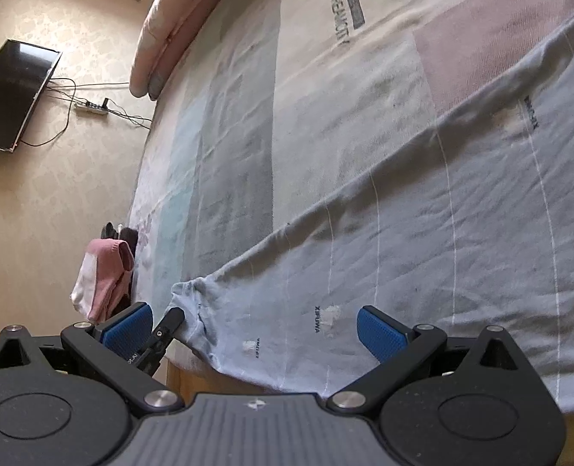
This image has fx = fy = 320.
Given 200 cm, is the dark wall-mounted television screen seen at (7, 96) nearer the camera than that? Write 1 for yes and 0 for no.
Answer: 1
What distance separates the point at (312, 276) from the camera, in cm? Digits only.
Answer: 23.0
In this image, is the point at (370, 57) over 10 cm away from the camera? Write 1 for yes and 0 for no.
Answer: 1
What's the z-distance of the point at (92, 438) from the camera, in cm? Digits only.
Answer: 3.8
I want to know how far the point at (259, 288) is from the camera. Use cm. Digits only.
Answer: 28.2
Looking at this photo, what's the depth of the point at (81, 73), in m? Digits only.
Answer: 1.460
